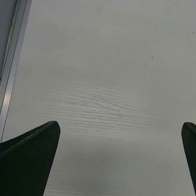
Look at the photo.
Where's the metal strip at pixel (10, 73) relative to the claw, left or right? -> Left.
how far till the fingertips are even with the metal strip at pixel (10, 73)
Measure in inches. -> Approx. 5.3 inches.
